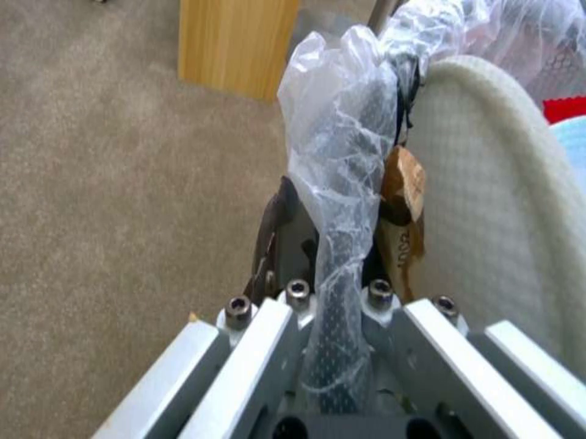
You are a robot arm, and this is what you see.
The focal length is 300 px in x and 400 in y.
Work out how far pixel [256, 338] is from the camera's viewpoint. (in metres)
0.078 m
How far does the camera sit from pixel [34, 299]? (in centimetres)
39.6 cm
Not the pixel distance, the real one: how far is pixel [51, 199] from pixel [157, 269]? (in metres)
0.190 m
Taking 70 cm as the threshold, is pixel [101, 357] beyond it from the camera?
No
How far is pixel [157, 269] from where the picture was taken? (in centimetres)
47.3 cm
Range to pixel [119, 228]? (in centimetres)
48.4 cm
